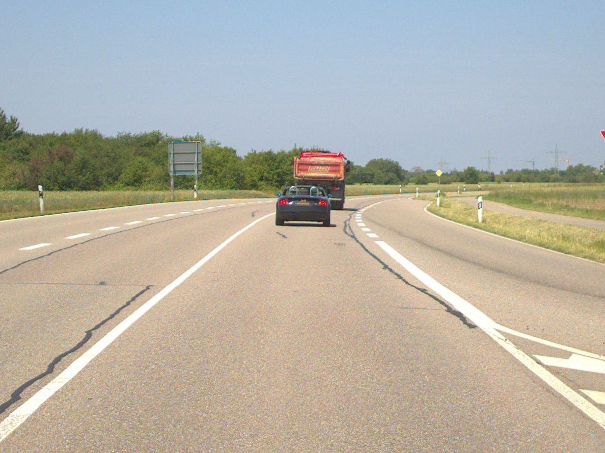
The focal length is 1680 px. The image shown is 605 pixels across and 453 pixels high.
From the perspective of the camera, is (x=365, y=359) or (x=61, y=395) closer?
(x=61, y=395)

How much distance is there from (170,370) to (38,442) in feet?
11.4

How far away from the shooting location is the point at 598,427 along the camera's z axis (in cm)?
1047

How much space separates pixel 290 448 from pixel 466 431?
1328 mm

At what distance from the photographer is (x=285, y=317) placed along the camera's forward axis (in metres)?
17.9

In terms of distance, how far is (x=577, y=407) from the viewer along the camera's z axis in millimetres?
11378

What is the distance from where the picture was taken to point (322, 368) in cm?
1335

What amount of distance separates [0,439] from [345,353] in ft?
17.4

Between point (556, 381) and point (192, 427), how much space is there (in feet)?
12.2

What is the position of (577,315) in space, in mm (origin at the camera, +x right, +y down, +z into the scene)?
(3148, 1015, 19218)

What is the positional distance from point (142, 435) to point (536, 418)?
262cm

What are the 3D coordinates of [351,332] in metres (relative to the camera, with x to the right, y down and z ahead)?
(0.48, 1.02, 16.36)

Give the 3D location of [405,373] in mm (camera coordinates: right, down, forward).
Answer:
(797, 1130, 13035)

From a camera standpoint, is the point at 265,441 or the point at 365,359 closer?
the point at 265,441

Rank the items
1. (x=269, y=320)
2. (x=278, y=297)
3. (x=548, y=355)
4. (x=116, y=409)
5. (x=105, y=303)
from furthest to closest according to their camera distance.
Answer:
(x=278, y=297) > (x=105, y=303) > (x=269, y=320) > (x=548, y=355) > (x=116, y=409)

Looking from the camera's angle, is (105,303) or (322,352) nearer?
(322,352)

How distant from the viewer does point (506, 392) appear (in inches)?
476

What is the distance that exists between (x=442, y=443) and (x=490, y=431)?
2.24 ft

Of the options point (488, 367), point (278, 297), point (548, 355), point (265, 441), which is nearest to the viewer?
point (265, 441)

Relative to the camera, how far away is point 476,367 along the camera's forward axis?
44.6 feet

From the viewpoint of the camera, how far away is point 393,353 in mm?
14595

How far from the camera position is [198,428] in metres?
10.1

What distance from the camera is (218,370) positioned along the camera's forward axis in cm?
1303
